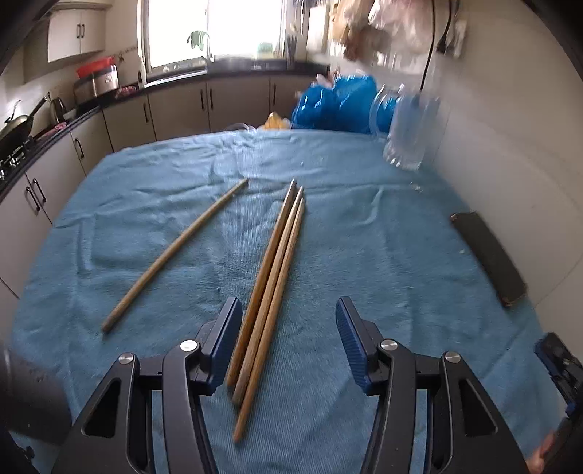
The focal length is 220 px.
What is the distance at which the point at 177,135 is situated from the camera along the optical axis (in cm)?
113.1

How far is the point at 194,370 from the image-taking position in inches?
2.62

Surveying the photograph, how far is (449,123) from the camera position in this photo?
15.27 inches

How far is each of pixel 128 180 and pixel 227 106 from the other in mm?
1061

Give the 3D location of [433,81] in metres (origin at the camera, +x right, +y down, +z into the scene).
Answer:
(0.379, -0.430, 0.380)

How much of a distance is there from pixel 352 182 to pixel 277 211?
0.402 ft

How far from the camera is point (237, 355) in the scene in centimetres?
13.8

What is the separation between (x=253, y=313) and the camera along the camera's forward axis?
0.528 feet

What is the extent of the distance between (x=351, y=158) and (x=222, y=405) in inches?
14.78

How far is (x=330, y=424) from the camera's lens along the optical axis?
0.360 ft

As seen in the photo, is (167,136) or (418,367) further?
(167,136)

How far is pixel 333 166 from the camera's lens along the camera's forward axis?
1.056 ft

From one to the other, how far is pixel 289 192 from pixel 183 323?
184 millimetres

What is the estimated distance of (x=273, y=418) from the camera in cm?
11.2

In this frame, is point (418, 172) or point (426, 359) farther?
point (418, 172)

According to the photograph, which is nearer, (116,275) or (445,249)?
(116,275)

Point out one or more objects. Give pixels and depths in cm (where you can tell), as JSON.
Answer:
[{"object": "single chopstick", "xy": [169, 251], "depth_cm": 18.9}, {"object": "dark holder", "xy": [29, 393]}, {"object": "blue cloth", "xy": [364, 255], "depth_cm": 21.0}]

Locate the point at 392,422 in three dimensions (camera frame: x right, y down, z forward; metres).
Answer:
(0.028, 0.048, 0.041)
